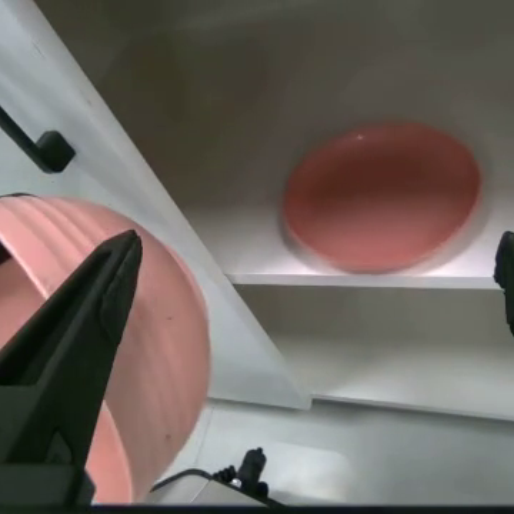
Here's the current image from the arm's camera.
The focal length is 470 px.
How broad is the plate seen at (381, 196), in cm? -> Looks like 17.0 cm.
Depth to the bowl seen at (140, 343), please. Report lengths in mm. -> 159 mm, roughly.
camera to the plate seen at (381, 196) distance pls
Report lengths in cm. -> The camera is 39.9 cm from the plate seen at (381, 196).
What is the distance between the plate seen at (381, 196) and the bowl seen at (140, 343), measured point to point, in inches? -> approx 11.2 in
